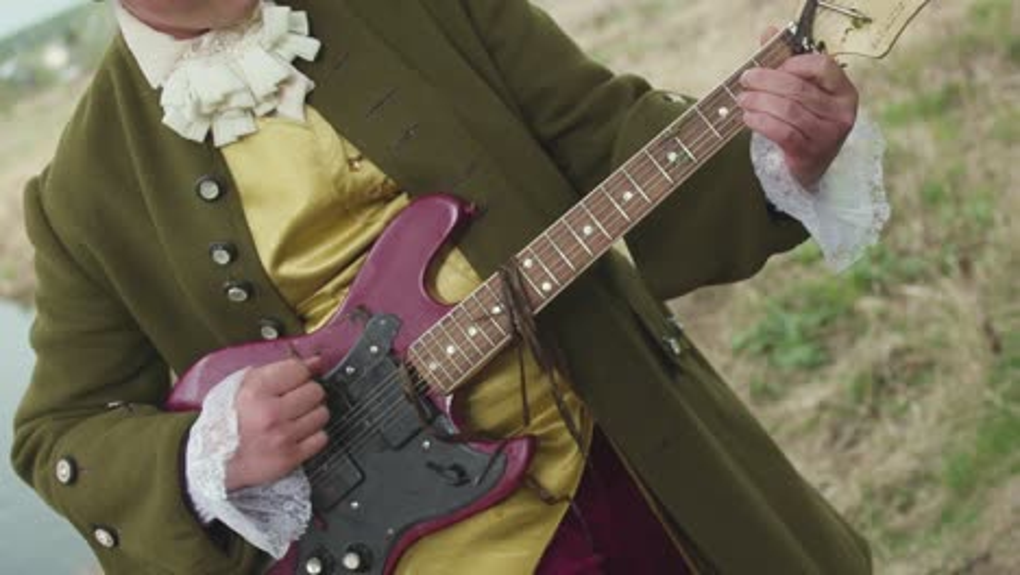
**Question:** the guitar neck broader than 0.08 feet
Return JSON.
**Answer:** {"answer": true}

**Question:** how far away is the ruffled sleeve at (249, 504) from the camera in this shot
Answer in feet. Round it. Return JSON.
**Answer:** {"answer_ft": 6}

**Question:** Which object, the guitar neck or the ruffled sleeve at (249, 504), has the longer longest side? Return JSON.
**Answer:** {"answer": "guitar neck"}

